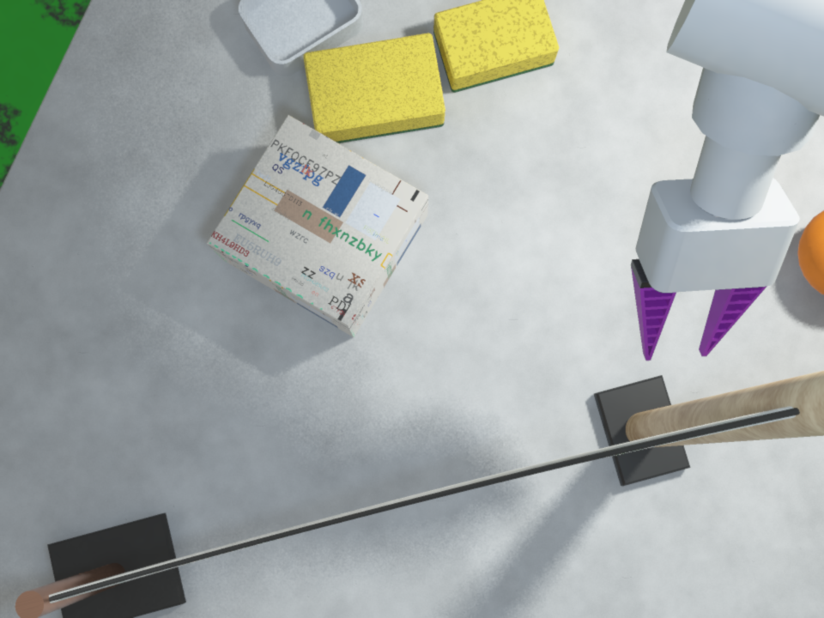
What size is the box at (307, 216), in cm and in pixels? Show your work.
Real size ~ 14.0 cm
Edges: (246, 180), (394, 268)
Apparent size = sqrt((394 - 246)**2 + (268 - 180)**2) = 172 px
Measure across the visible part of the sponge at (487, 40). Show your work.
Real size ~ 10.0 cm
Edges: (440, 54), (551, 23)
Apparent size = sqrt((551 - 440)**2 + (54 - 23)**2) = 115 px
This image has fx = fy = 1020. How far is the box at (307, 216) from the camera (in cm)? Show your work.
Distance from the camera = focal length * real size / apparent size = 1020 * 14.0 / 172 = 83.0 cm
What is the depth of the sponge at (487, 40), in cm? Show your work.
Distance from the camera = focal length * real size / apparent size = 1020 * 10.0 / 115 = 88.7 cm
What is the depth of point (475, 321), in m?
0.889
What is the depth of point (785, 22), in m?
0.487
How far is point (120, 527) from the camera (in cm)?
85.0
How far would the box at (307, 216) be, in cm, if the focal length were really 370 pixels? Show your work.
Distance from the camera = focal length * real size / apparent size = 370 * 14.0 / 172 = 30.1 cm
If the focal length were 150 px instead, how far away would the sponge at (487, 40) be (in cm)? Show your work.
Distance from the camera = focal length * real size / apparent size = 150 * 10.0 / 115 = 13.0 cm
